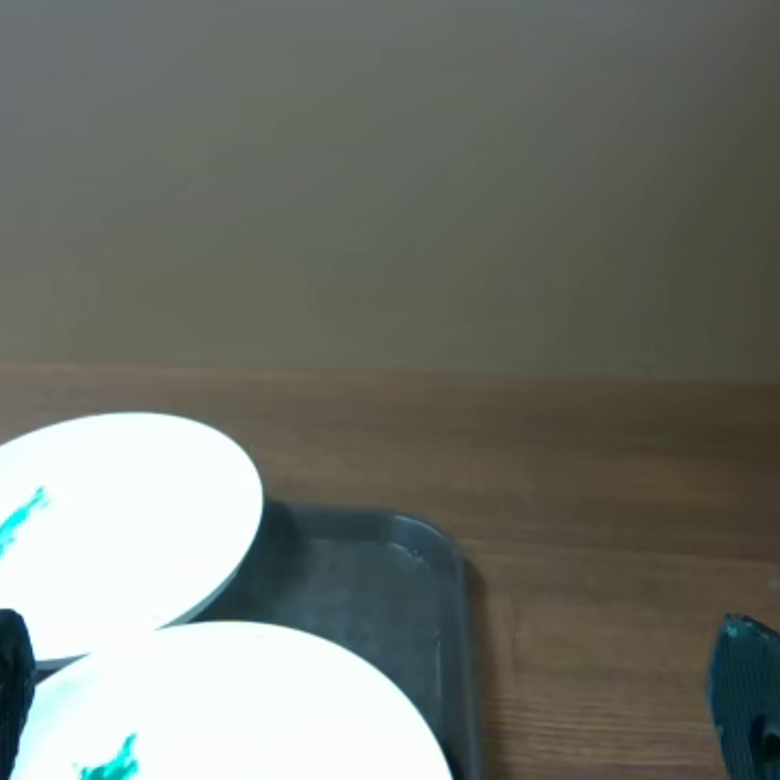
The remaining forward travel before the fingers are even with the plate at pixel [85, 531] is 26.0 centimeters.
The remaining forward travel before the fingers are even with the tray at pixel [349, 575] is 23.4 centimeters.
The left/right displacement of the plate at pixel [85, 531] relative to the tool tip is 16.6 centimeters to the left.
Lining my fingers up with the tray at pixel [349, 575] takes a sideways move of 1.3 centimeters to the left.
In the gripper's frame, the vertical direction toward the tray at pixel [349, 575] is down.
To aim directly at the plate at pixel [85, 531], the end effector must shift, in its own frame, down.
